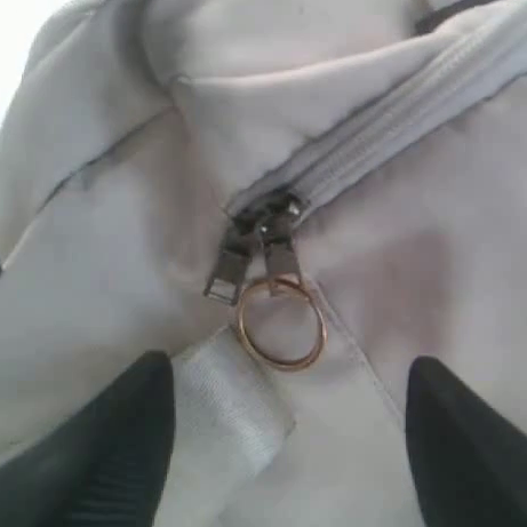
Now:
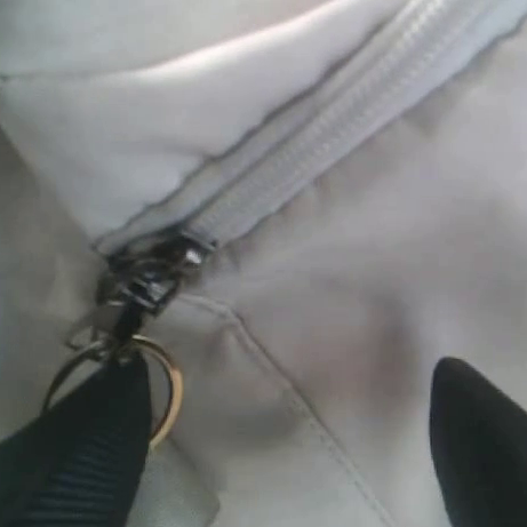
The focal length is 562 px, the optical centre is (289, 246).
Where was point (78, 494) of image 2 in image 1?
on the gripper
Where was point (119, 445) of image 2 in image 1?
on the gripper
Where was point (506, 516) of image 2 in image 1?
on the gripper
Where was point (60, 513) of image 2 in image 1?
on the gripper
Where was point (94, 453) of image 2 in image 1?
on the gripper
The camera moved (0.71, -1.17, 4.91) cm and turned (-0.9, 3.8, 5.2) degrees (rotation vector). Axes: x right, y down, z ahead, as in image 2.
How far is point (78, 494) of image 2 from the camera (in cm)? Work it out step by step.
Same point in image 1: it moves with the camera, so can't triangulate
Depth ≈ 7.5 cm
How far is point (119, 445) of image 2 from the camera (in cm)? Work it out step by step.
Same point in image 1: it moves with the camera, so can't triangulate
Depth ≈ 9.1 cm
